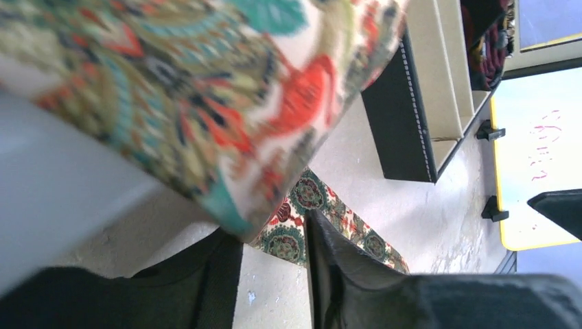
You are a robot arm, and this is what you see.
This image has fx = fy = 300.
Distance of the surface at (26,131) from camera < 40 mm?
No
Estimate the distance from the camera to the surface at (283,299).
199 mm
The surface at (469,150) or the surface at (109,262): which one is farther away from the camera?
The surface at (469,150)
